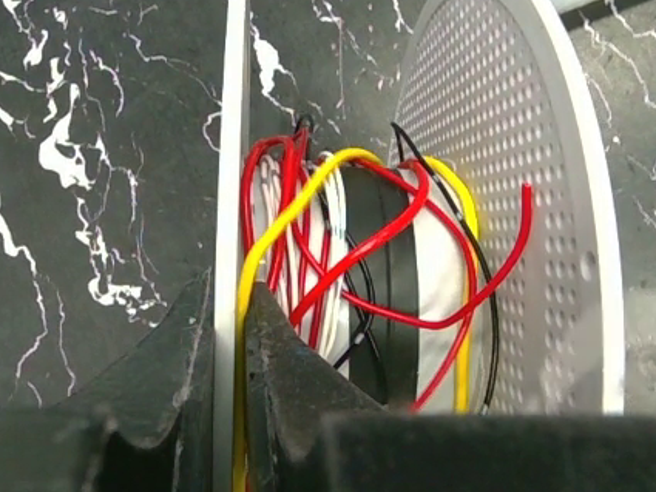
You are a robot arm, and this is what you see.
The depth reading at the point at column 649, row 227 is 0.306 m.
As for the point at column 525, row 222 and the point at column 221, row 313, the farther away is the point at column 525, row 222.
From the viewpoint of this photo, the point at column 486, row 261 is 0.167 m away.
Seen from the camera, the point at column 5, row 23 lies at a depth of 0.357 m.
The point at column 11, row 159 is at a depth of 0.358 m.
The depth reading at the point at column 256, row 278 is 0.139 m.
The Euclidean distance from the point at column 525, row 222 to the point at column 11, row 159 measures 0.310 m.
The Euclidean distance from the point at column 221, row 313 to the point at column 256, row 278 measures 0.029 m.
